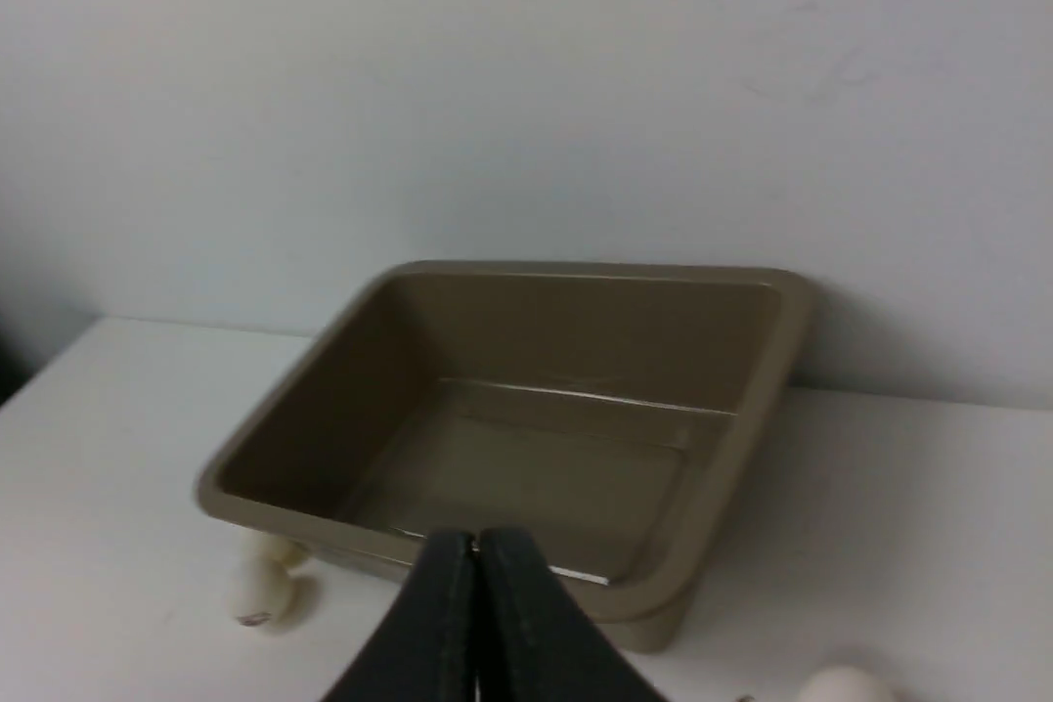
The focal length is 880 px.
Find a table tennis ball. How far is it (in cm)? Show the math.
Location: (259, 583)
Edges: (224, 592), (292, 592)
Apparent size = 292 - 224 = 68 px
Real size: about 4.1 cm
Distance from the camera = focal length * real size / apparent size = 880 * 4.1 / 68 = 53.1 cm
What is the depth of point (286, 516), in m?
0.47
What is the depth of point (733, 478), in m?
0.39
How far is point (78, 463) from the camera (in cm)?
74.7
